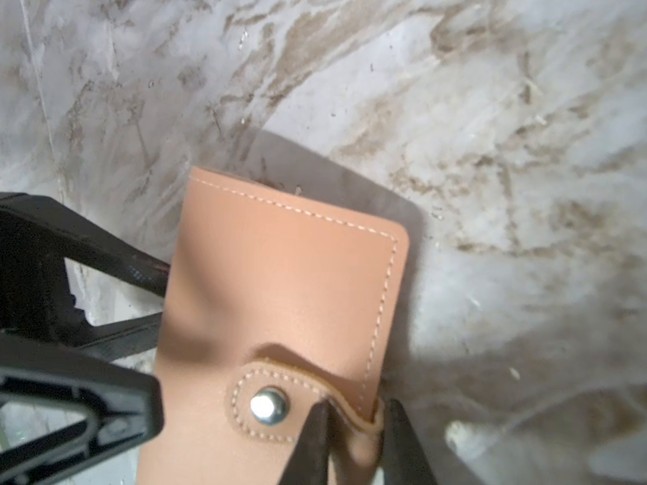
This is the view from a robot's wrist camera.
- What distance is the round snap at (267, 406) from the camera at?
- Approx. 100 millimeters
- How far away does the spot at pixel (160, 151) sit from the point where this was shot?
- Approx. 167 millimeters
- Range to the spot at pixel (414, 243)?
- Approx. 92 millimeters
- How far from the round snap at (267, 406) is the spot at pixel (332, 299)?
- Approx. 32 millimeters
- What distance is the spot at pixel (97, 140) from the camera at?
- Approx. 206 millimeters
